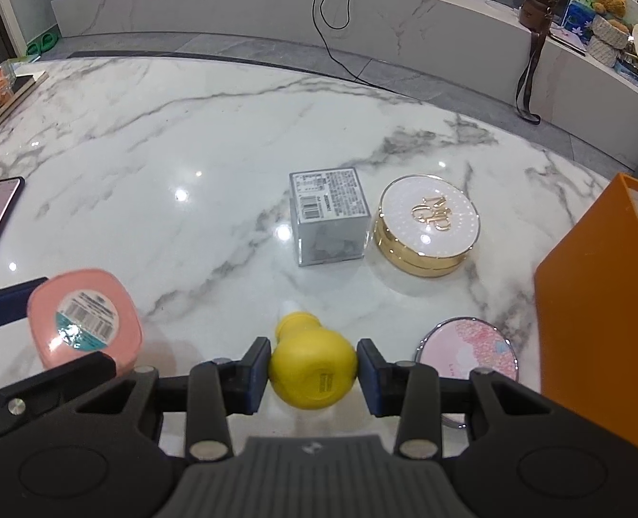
The surface at [76, 40] or the yellow bottle located at [313, 373], which one's closer?
Answer: The yellow bottle located at [313, 373]
Say whether the orange box located at [602, 323] is located less than 84 mm from the camera that shot this. Reply YES or NO.
Answer: NO
Camera distance of the surface at [182, 64] (millimetres)?
Answer: 400 mm
What depth would a depth sensor at the camera report for the surface at [289, 28] (millimetres)?
Answer: 1168 mm
